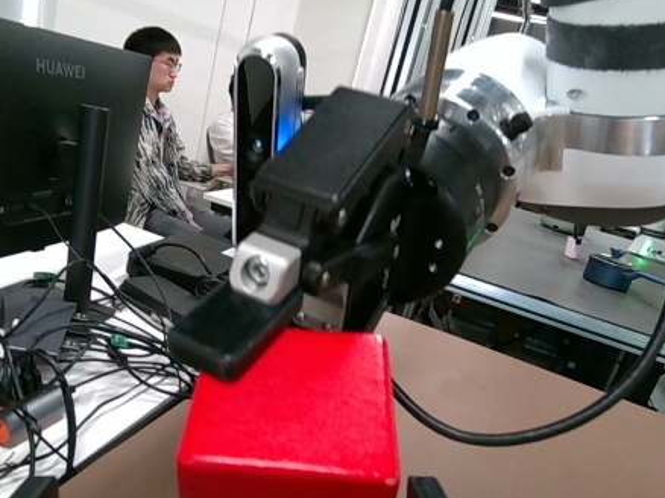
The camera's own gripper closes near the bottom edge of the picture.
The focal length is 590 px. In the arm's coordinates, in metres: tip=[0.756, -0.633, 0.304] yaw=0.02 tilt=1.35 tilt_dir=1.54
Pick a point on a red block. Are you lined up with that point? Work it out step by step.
Red block: pixel (292, 456)
Spot straight below the gripper: below the picture
Gap right in the picture ≈ 0.015 m
Gap up in the picture ≈ 0.009 m
Picture right, in the arm's axes = (cos(yaw), sin(yaw)) = (cos(0.02), sin(0.02)) = (1.000, 0.020)
Picture up, in the arm's axes = (-sin(yaw), cos(yaw)) = (-0.020, 1.000)
Move = gap right × picture right + gap up × picture up = 0.015 × (1.000, 0.020) + 0.009 × (-0.020, 1.000) = (0.015, 0.009) m
Goal = tip + move = (0.756, -0.633) + (0.015, 0.009) = (0.771, -0.624) m
Distance to move = √(0.015² + 0.009²) = 0.017 m
Lined up (within 0.02 m)? 0.017 < 0.02, so yes
